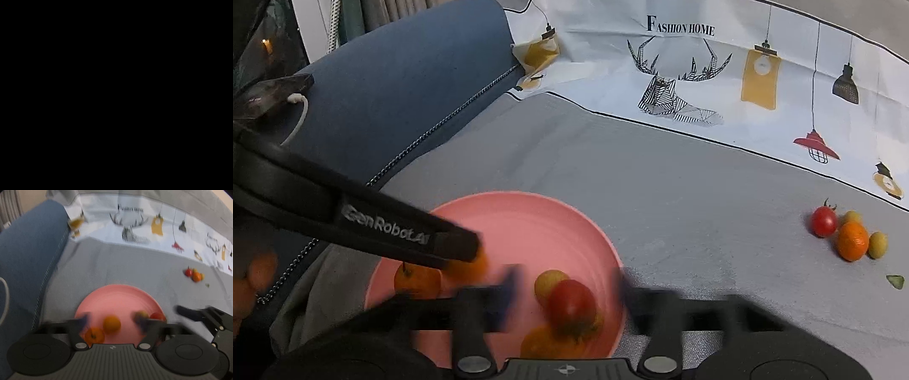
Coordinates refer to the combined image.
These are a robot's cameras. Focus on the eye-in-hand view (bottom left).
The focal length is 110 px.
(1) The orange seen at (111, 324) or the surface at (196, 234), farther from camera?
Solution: The surface at (196, 234)
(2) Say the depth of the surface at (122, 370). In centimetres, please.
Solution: 4.2 centimetres
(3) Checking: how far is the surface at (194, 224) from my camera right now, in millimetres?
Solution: 422 millimetres
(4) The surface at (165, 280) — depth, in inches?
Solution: 12.4 inches
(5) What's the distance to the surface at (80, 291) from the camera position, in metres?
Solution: 0.248 metres
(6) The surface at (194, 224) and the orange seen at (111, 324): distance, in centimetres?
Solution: 69.0 centimetres
